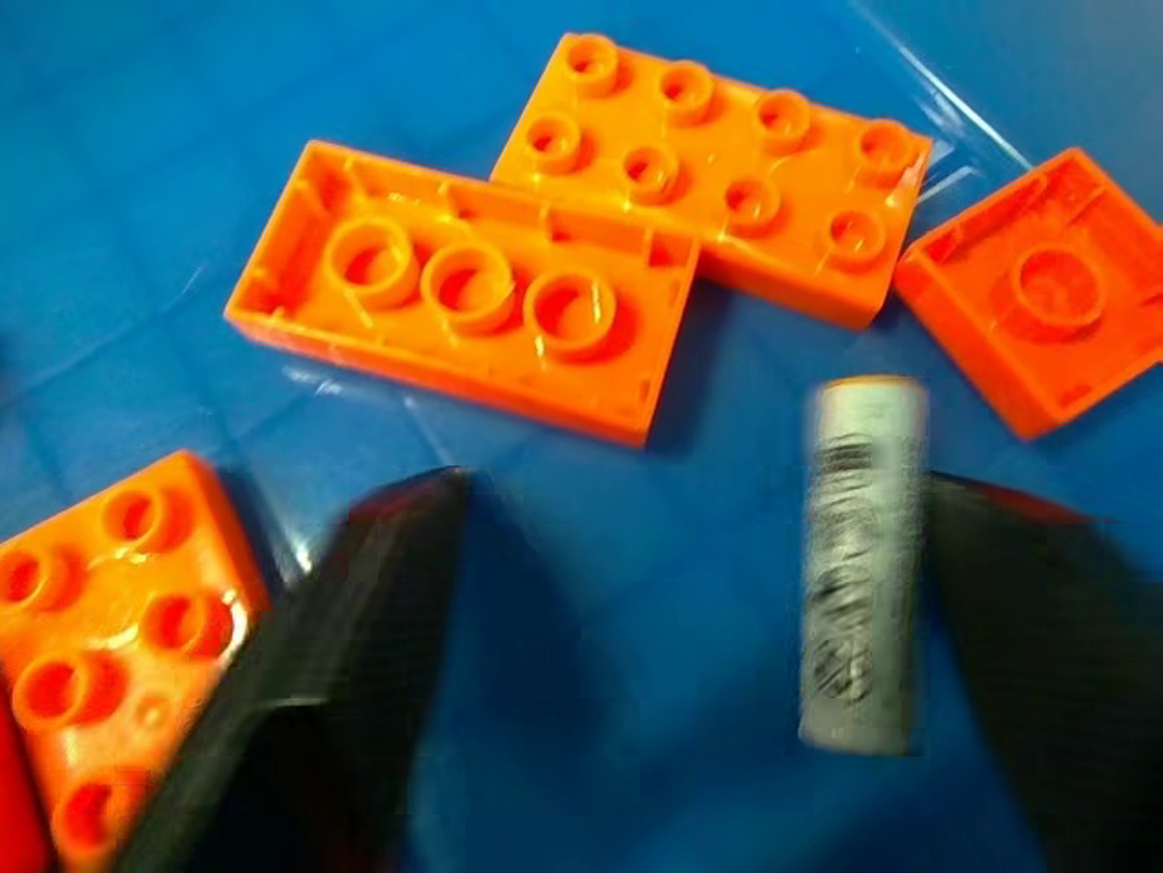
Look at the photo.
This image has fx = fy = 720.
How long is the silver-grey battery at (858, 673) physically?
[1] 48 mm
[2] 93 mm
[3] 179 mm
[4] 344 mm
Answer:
1
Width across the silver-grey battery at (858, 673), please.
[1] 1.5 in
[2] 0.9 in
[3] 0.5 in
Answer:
3
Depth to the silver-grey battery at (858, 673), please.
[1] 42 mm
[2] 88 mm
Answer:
2
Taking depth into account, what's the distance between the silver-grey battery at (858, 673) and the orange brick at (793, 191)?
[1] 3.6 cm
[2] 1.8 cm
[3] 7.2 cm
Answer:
3
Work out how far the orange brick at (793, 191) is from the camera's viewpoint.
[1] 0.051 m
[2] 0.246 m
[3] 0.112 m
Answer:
3
